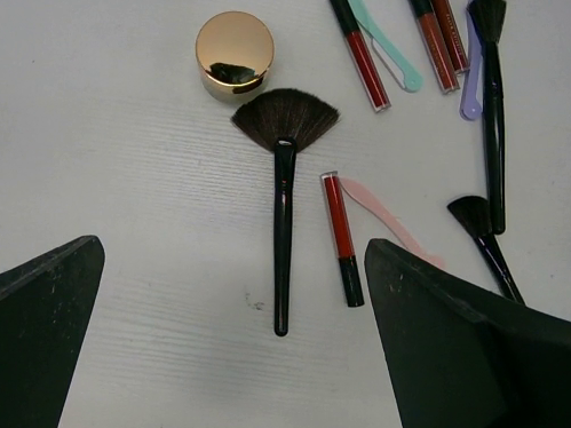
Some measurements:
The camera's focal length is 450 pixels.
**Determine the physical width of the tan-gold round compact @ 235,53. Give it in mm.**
A gripper closing on the tan-gold round compact @ 235,53 needs an opening of about 54 mm.

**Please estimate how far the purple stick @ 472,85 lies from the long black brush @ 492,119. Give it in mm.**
The Euclidean distance from the purple stick @ 472,85 to the long black brush @ 492,119 measures 32 mm.

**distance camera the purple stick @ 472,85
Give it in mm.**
The depth of the purple stick @ 472,85 is 353 mm.

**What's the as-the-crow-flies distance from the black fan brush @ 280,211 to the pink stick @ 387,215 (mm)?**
The straight-line distance between the black fan brush @ 280,211 and the pink stick @ 387,215 is 84 mm.

